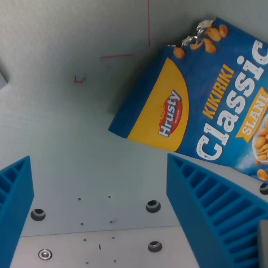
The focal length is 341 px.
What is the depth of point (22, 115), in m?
0.375
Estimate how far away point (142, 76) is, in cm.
34.6
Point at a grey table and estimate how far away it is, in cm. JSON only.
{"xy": [65, 140], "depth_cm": 38.9}
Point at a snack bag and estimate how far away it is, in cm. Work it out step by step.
Location: (207, 96)
Opposite edges: (191, 156), (231, 25)
Size in the image = sqrt((231 - 191)**2 + (156 - 25)**2) = 137 px
True size ~ 13.6 cm
Depth = focal length * true size / size in the image = 341 * 13.6 / 137 = 33.9 cm
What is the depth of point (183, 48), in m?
0.326
